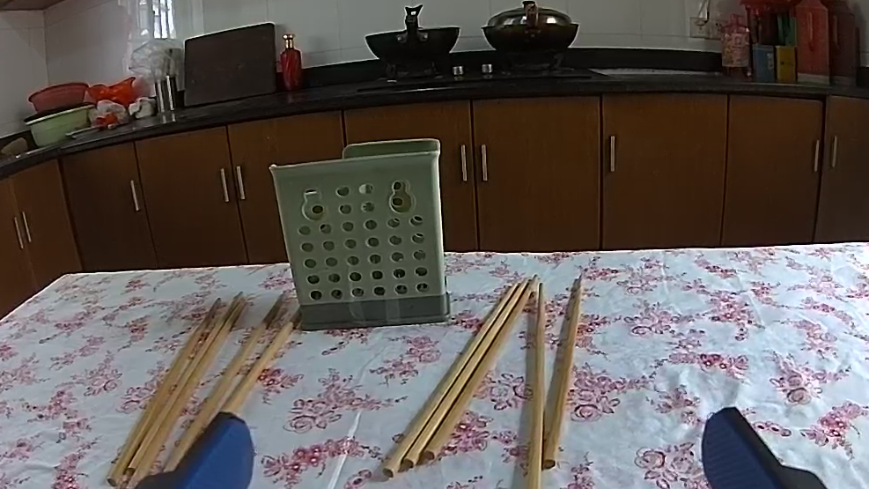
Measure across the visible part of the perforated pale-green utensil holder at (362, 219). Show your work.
True size ~ 12.4 cm
Edges: (283, 239), (441, 229)
Size in pixels = sqrt((441 - 283)**2 + (239 - 229)**2) = 158 px
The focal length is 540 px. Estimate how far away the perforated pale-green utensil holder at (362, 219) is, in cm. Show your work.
Distance from the camera = focal length * true size / size in pixels = 540 * 12.4 / 158 = 42.4 cm
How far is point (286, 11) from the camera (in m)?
1.843
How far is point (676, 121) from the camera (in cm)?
147.4
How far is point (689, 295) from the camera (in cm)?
46.3
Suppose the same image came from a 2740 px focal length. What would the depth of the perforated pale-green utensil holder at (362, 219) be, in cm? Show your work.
Distance from the camera = focal length * true size / size in pixels = 2740 * 12.4 / 158 = 215.0 cm
